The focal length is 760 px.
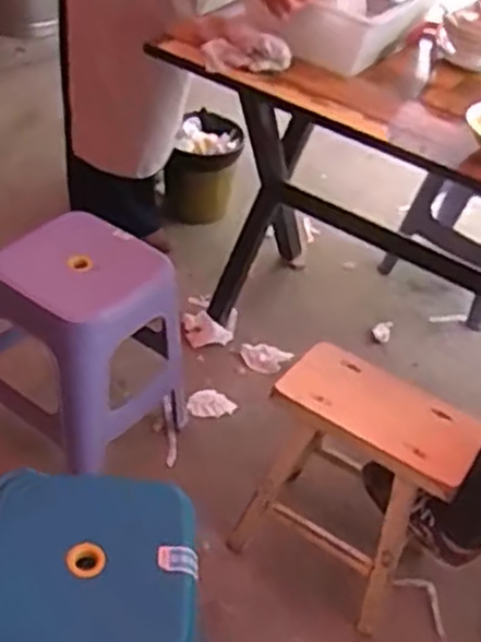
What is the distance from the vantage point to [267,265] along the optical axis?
2.259 meters

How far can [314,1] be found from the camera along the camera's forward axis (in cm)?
143.6

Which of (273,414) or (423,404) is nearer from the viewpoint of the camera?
(423,404)

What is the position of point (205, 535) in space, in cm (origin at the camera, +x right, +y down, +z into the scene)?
(-7.1, 43.8, 153.6)

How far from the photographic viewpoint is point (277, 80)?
58.93 inches

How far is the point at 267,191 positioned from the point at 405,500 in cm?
93.4

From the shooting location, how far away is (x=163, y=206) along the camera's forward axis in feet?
7.793

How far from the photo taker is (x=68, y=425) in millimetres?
1657

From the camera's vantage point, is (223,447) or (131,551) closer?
(131,551)

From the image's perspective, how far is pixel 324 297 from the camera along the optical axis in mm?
2230

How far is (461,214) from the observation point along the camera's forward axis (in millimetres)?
2452

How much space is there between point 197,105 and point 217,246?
43.0cm

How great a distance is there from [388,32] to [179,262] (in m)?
0.991

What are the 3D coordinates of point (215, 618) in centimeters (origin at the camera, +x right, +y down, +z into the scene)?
(-4.9, 57.9, 145.8)

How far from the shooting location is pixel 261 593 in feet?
4.791

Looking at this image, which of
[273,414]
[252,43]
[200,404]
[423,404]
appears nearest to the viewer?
[423,404]

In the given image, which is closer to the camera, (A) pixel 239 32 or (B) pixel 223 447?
(A) pixel 239 32

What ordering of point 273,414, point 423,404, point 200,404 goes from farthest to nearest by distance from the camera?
1. point 200,404
2. point 273,414
3. point 423,404

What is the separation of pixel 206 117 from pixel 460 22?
91.4 centimetres

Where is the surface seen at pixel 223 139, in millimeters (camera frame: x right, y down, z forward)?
(-54, -536, 2295)

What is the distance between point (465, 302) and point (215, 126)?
0.891m

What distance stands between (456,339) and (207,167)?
871 millimetres

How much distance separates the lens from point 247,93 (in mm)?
1554
